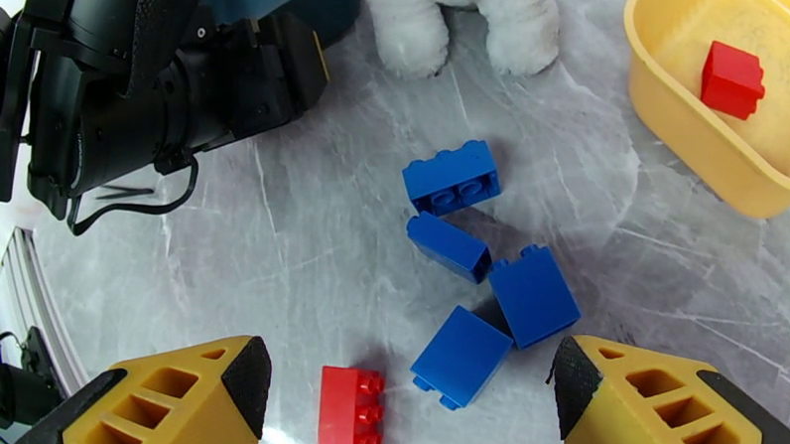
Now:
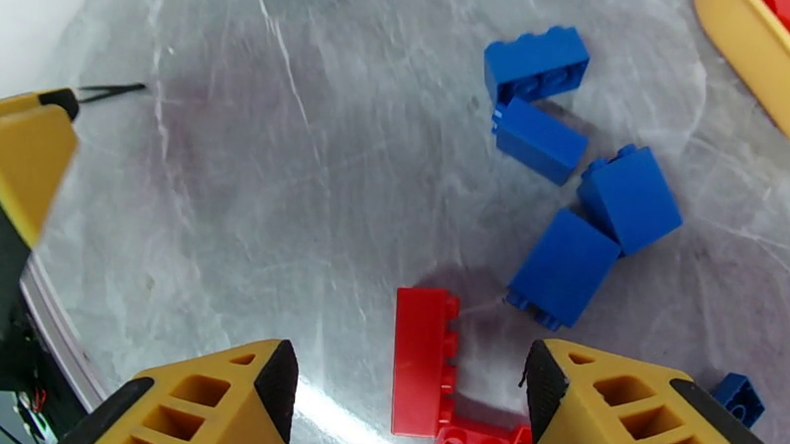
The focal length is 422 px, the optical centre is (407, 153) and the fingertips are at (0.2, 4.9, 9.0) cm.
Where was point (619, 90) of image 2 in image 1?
[542, 191]
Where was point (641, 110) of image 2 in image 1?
[563, 208]
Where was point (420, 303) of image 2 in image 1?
[341, 378]
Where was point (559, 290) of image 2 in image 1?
[455, 377]
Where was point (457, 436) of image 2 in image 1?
out of view
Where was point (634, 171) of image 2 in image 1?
[530, 271]
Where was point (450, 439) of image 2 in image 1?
out of view
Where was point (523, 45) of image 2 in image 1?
[438, 162]
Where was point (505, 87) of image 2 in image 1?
[422, 201]
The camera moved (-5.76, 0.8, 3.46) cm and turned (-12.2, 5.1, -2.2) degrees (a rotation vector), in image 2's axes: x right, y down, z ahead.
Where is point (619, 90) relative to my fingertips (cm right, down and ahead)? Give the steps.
Match in image 1: (542, 191)
Lens distortion: too large to triangulate
Depth ≈ 20.1 cm
Right of the camera ≈ 11.3 cm
Down from the camera ≈ -3.3 cm
From the fingertips = (right, down, depth) - fingertips = (11.3, -3.3, 20.1) - (0.2, 4.9, 9.0) = (11.1, -8.2, 11.1) cm
Is that point where the fingertips would close? no
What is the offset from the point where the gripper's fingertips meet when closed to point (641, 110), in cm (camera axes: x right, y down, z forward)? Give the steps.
Match in image 1: (563, 208)
Lens distortion: too large to triangulate
Depth ≈ 19.5 cm
Right of the camera ≈ 12.4 cm
Down from the camera ≈ -2.3 cm
From the fingertips = (right, down, depth) - fingertips = (12.4, -2.3, 19.5) - (0.2, 4.9, 9.0) = (12.2, -7.2, 10.5) cm
Is that point where the fingertips would close? no
